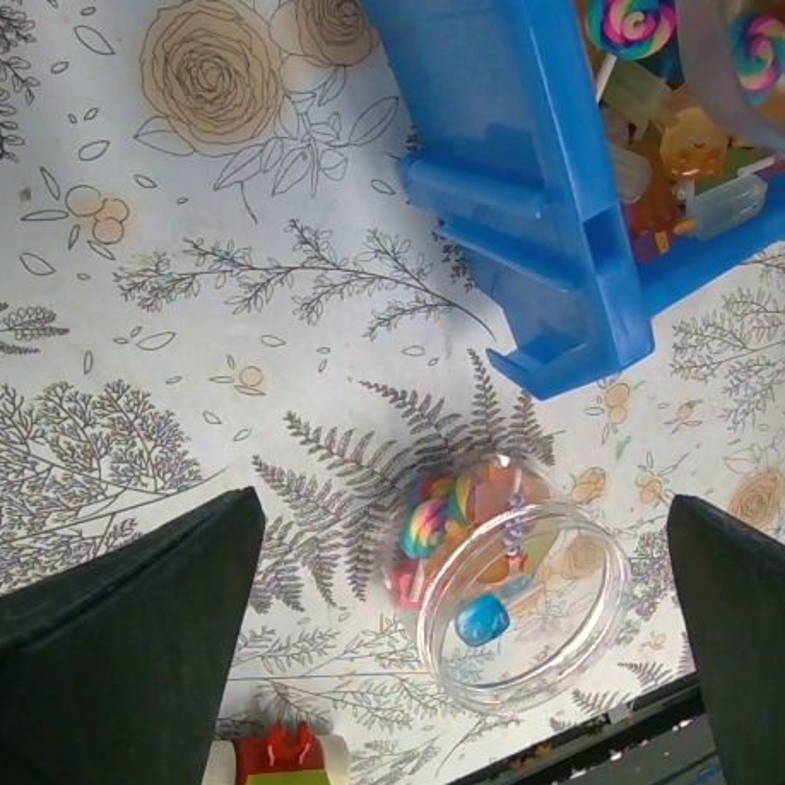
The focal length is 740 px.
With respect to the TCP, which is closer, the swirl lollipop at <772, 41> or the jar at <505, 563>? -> jar
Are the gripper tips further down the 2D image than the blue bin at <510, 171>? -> Yes
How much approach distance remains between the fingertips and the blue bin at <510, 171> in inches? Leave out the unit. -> 2.9
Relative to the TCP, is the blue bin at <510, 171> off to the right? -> Yes
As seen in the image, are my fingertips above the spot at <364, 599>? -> Yes
